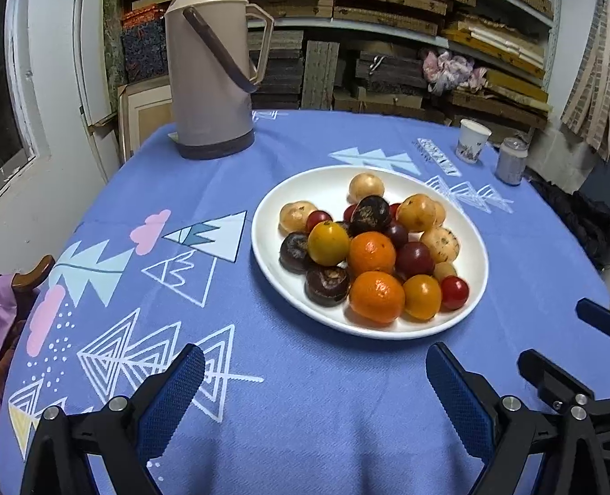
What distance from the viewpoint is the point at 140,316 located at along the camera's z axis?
9.22 inches

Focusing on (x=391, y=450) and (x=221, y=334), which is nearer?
(x=391, y=450)

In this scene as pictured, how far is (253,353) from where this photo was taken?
215 millimetres

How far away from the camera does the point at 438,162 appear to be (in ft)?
1.625

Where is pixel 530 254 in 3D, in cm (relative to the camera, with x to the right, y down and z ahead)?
(33.2, 0.4, 31.0)

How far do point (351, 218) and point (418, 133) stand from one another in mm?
479

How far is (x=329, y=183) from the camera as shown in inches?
14.31

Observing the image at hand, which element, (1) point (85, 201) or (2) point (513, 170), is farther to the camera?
(1) point (85, 201)

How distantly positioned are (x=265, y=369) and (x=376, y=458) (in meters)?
0.112

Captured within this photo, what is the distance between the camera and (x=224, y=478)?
13.7cm

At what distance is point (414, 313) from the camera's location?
22.1 centimetres

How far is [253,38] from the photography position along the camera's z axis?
3.521ft

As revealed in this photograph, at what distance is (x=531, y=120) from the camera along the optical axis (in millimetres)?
1096

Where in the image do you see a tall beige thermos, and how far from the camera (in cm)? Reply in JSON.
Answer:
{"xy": [212, 65], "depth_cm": 36.2}

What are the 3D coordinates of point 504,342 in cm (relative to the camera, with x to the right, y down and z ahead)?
(20.3, 9.4, 21.6)

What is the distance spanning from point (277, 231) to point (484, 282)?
22.5cm

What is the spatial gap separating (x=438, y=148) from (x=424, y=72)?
951 millimetres

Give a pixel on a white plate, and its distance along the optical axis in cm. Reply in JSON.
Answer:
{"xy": [279, 196], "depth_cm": 32.6}

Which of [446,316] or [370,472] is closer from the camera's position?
[370,472]
